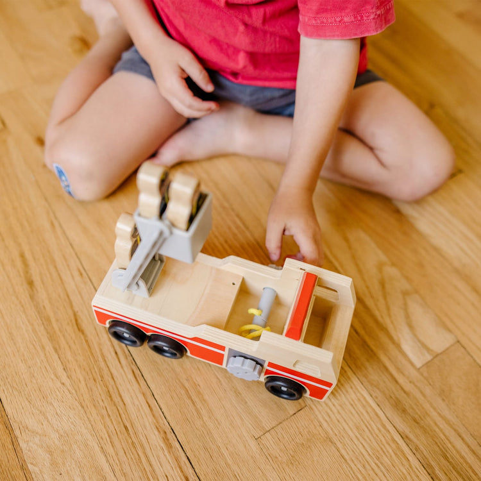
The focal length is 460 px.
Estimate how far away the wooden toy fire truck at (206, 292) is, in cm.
55.4
